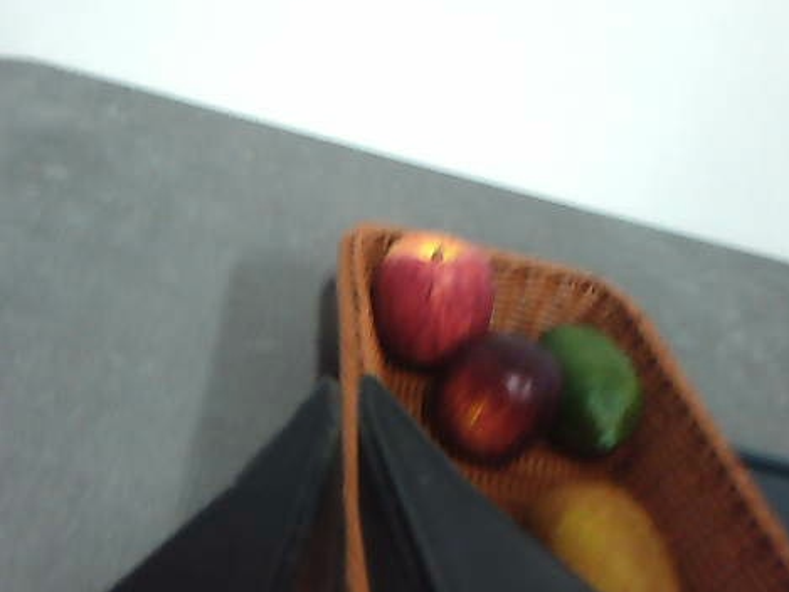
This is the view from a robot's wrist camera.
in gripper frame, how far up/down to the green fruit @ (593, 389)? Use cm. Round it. The up/down offset of the green fruit @ (593, 389) from the tool axis, in the end effector's frame, is 15 cm down.
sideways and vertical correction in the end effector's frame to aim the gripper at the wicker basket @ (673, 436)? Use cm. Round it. To line the gripper up with the wicker basket @ (673, 436) in its own frame, it should move 16 cm to the right and 17 cm down.
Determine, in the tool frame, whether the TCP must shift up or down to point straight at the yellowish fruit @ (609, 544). In the end effector's frame, pointing straight at the yellowish fruit @ (609, 544) requires the gripper to move down.
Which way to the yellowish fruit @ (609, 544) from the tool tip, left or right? It's right for the yellowish fruit @ (609, 544).
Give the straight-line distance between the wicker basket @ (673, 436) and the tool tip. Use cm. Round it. Distance is 33 cm.
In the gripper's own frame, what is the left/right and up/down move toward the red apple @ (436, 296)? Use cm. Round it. The in-plane displacement from the gripper axis to the red apple @ (436, 296) amounts to 5 cm to the right and 11 cm down.
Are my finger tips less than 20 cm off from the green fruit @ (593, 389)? nope
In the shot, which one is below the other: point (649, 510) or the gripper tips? Point (649, 510) appears below the gripper tips in the shot.
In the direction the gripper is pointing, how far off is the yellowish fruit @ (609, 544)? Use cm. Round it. I'd say 13 cm.
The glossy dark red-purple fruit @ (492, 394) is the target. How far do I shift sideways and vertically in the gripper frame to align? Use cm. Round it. Shift 7 cm to the right and 14 cm down.
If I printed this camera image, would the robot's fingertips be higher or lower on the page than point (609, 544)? In the camera image, the robot's fingertips appear higher than point (609, 544).
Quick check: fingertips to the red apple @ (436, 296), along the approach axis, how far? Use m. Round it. Looks like 0.27 m.
